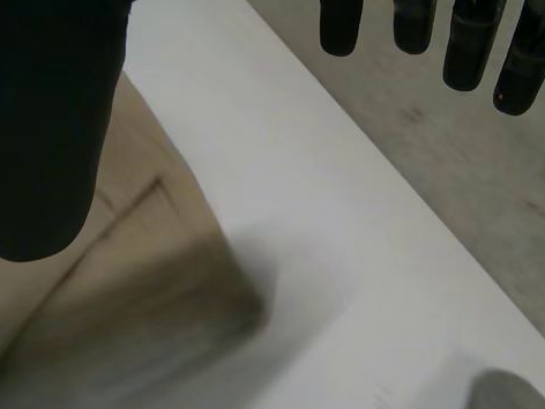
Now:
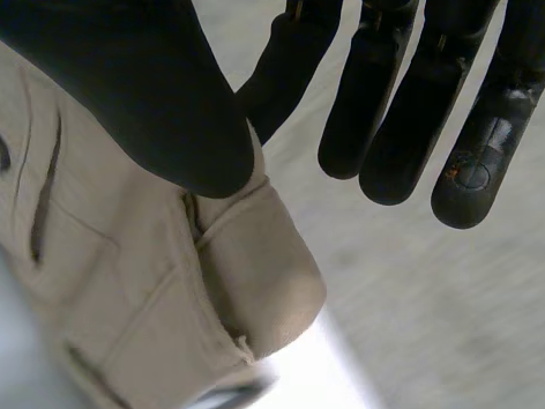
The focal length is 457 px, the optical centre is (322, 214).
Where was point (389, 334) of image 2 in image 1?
[466, 179]
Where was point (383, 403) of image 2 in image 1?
[469, 244]
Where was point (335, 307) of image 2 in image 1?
[410, 165]
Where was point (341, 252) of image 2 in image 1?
[407, 111]
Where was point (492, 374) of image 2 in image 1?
out of view
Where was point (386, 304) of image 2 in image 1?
[458, 151]
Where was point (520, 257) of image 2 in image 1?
out of view
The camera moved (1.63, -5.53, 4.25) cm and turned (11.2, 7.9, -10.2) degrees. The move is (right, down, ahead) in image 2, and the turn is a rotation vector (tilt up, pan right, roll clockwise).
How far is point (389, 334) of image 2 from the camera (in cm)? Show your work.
Same point in image 1: (466, 179)
Lens distortion: small
Corrected for the turn = (466, 179) rotated by (-11.2, -7.9, 10.2) degrees = (396, 288)
Disparity in y = 288 − 334 = -46 px
Pixels from centre = 288 − 214 = 74 px
Depth = (focal length × move down − pixels from centre × move ahead) / disparity = (457 × (-5.53) − 74 × 4.25) / (-46) = (-2527.21 − 314.5) / (-46) = -2841.71 / (-46) = 61.8 cm
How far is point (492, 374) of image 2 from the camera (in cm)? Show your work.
Same point in image 1: out of view, so can't triangulate
Estimated depth ≈ 56.5 cm
